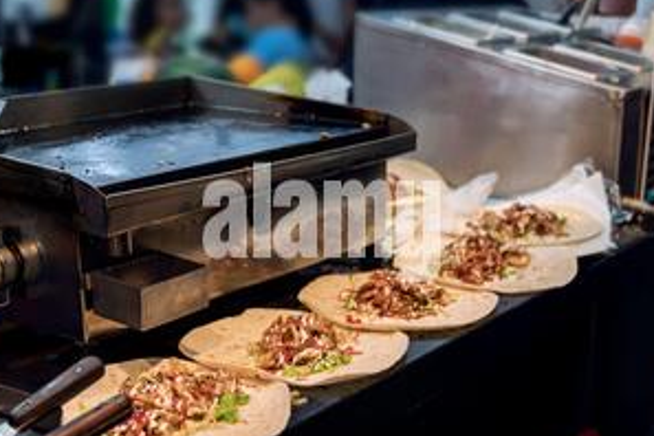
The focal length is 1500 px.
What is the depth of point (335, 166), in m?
1.88
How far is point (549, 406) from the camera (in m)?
2.28
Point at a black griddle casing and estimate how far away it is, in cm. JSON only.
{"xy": [137, 181], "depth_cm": 166.0}
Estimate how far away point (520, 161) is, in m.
2.43
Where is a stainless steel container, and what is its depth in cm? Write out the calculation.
Position in the image: (505, 95)
Edges: (357, 58), (644, 128)
Apparent size = √((644 - 357)² + (128 - 58)²) = 295 px
Actual size ≈ 47.9 cm
Depth = focal length · actual size / apparent size = 1500 · 47.9 / 295 = 243.6 cm
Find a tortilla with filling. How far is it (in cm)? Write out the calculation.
Position in the image: (256, 324)
Edges: (181, 342), (401, 357)
Apparent size = √((401 - 181)² + (357 - 342)²) = 221 px
Actual size ≈ 26.6 cm
Depth = focal length · actual size / apparent size = 1500 · 26.6 / 221 = 180.5 cm
